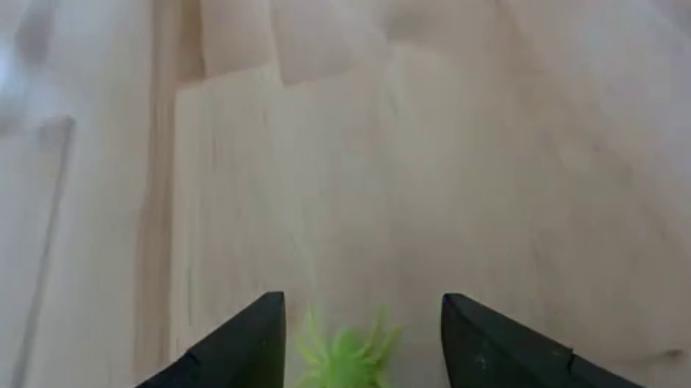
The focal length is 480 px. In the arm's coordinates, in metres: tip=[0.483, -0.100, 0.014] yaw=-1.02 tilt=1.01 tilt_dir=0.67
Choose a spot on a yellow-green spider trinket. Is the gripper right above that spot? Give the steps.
Yellow-green spider trinket: pixel (344, 366)
Spot straight below the gripper: (371, 336)
Error right in the picture ~ -0.008 m
Error up in the picture ~ -0.007 m
Picture right, in the arm's axes = (cos(yaw), sin(yaw)) = (cos(-1.02), sin(-1.02)) = (0.523, -0.852)
Picture up, in the arm's axes = (-sin(yaw), cos(yaw)) = (0.852, 0.523)
Move = error right * picture right + error up * picture up = -0.008 * (0.523, -0.852) + (-0.007) * (0.852, 0.523) = (-0.010, 0.003) m
Goal = tip + move = (0.483, -0.100) + (-0.010, 0.003) = (0.473, -0.097) m
Length of the move = sqrt((-0.010)**2 + 0.003**2) = 0.010 m
Lined up (within 0.02 m)? 0.010 < 0.02, so yes
